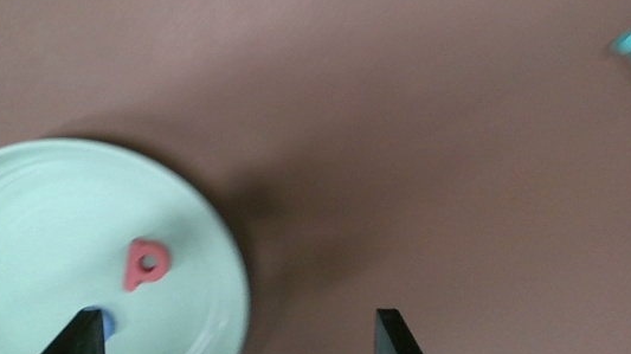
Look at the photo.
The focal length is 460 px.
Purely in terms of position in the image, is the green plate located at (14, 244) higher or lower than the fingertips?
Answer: higher
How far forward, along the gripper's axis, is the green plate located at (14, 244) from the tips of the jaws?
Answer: 0.108 meters
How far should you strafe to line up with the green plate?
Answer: left: 0.142 meters
